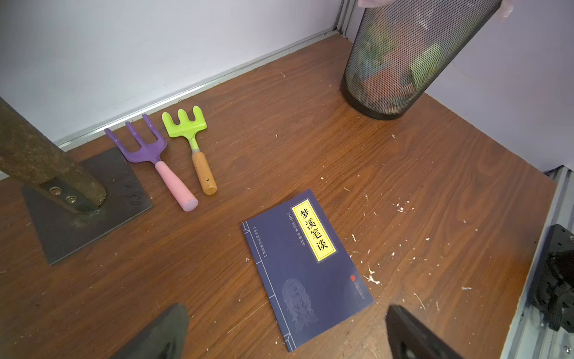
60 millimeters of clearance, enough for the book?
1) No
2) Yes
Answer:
1
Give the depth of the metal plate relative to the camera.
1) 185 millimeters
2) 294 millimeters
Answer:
2
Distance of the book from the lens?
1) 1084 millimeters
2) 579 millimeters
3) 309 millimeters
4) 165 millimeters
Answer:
3
